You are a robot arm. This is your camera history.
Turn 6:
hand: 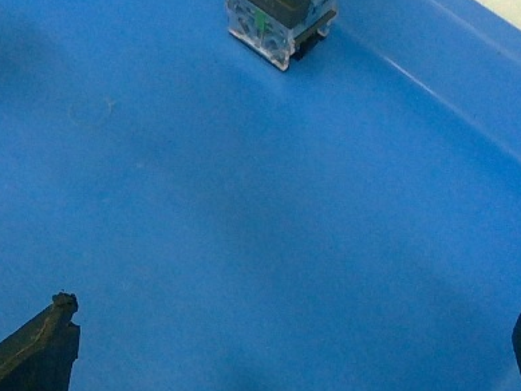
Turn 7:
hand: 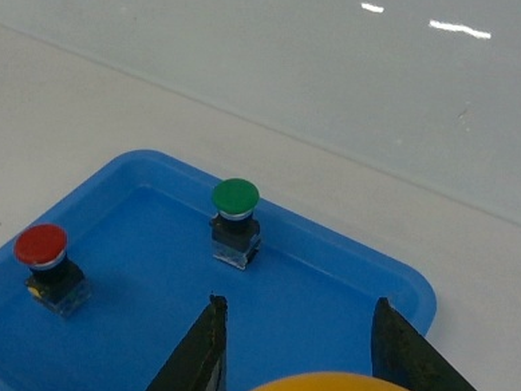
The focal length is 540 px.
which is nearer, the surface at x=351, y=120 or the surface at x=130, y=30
The surface at x=351, y=120
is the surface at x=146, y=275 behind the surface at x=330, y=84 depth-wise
No
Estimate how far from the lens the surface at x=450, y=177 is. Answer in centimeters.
54.9 cm
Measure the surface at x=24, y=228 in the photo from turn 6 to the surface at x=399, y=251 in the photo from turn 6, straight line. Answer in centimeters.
12.8 cm
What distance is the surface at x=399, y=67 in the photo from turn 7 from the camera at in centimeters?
54.2 cm
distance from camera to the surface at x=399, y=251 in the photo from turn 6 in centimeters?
18.3 cm
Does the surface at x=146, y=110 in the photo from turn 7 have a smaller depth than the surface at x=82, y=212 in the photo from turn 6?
No
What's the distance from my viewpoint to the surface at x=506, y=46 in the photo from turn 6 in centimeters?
19.3 cm
